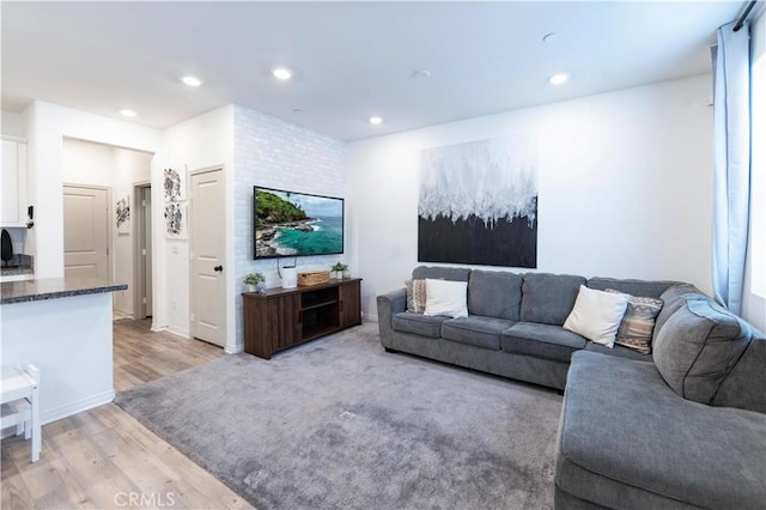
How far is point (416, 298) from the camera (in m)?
3.908
